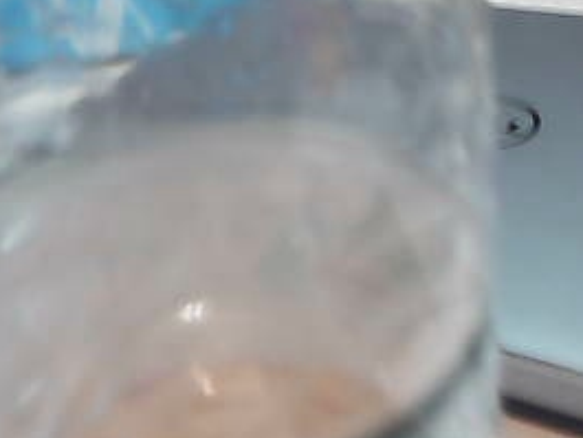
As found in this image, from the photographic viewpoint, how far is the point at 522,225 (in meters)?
0.288

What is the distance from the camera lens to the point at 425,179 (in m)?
0.312

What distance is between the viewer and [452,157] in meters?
0.321

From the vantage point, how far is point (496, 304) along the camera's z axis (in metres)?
0.257
